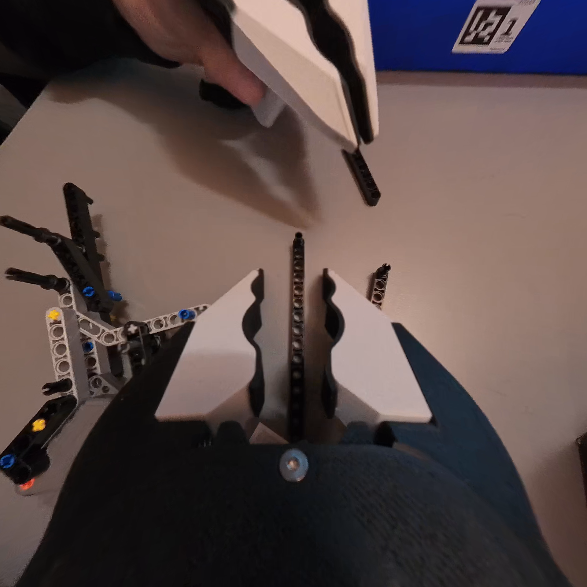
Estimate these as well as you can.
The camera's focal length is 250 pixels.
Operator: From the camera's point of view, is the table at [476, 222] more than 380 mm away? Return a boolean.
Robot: False
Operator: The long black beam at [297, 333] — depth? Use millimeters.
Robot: The camera is 144 mm from the long black beam at [297, 333].
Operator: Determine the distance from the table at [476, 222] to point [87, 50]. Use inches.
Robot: roughly 12.6 in
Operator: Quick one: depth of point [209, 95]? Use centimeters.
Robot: Close to 19.6 cm.
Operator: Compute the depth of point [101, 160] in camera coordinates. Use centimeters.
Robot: Estimated at 19.2 cm.
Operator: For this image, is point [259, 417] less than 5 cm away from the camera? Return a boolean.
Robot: False
